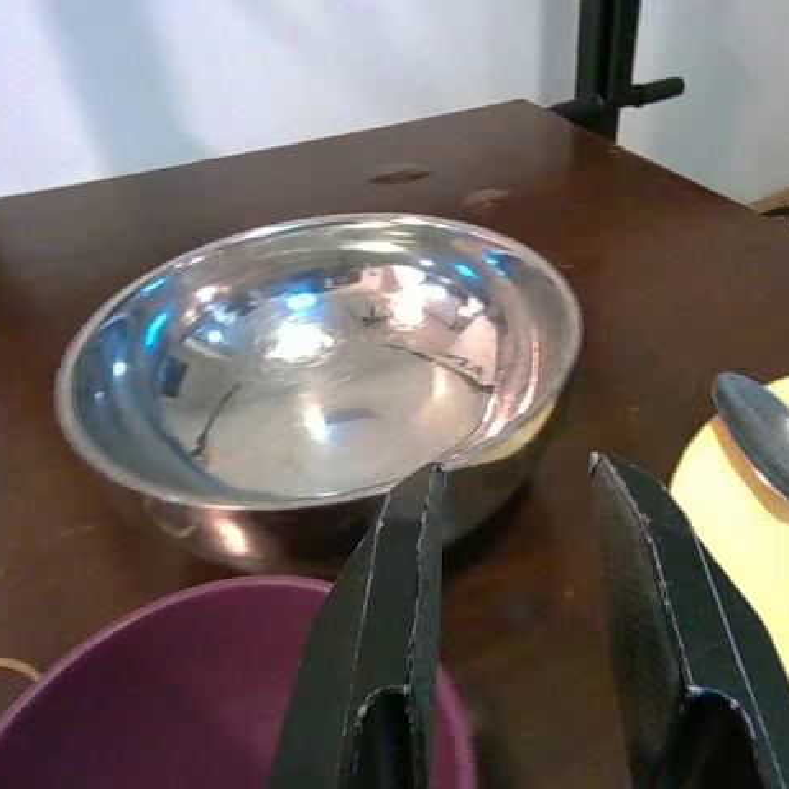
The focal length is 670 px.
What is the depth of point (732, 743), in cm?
6.5
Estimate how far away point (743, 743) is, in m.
0.063
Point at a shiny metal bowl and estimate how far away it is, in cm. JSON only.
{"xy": [278, 373], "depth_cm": 28.9}
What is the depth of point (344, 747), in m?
0.062
